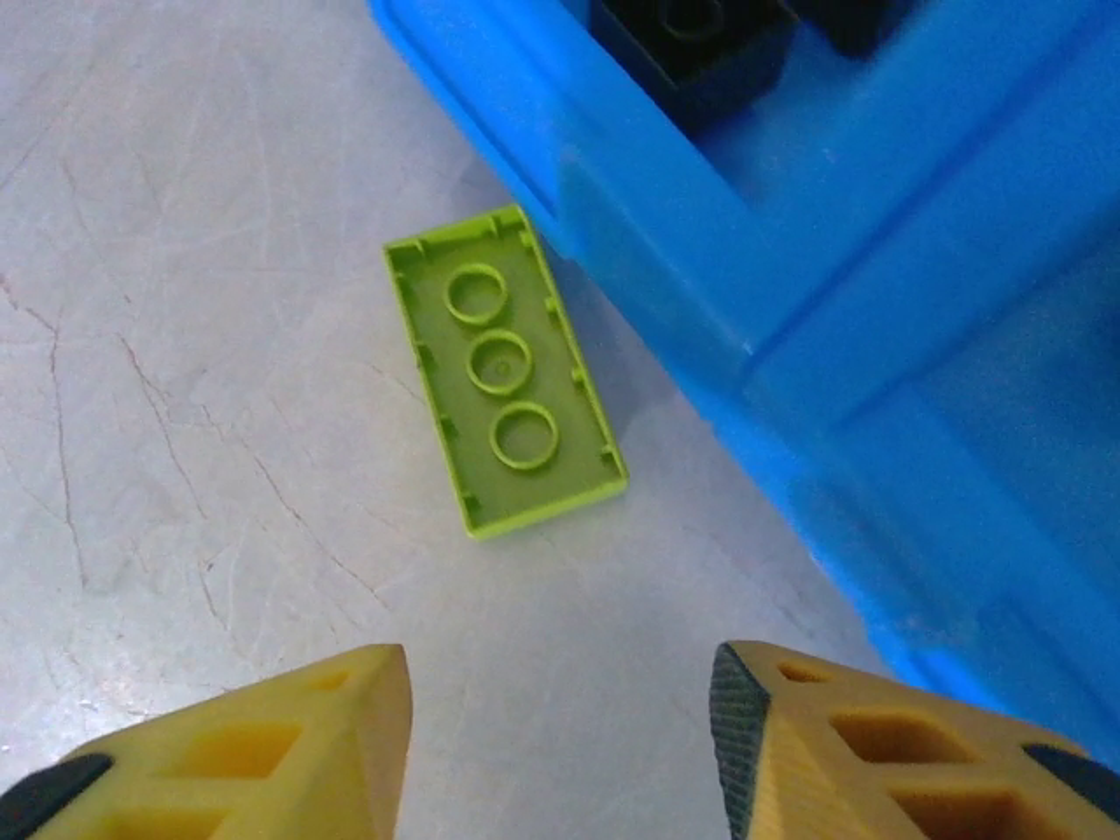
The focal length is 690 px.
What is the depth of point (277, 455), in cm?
14.5
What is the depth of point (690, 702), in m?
0.13
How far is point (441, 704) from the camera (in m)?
0.13
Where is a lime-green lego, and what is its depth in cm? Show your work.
Pixel: (531, 450)
Edges: (427, 394), (577, 345)
Apparent size = √((577 - 427)² + (394 - 345)²) = 158 px
Real size ≈ 3.1 cm
Distance from the camera = focal length × real size / apparent size = 690 × 3.1 / 158 = 13.5 cm
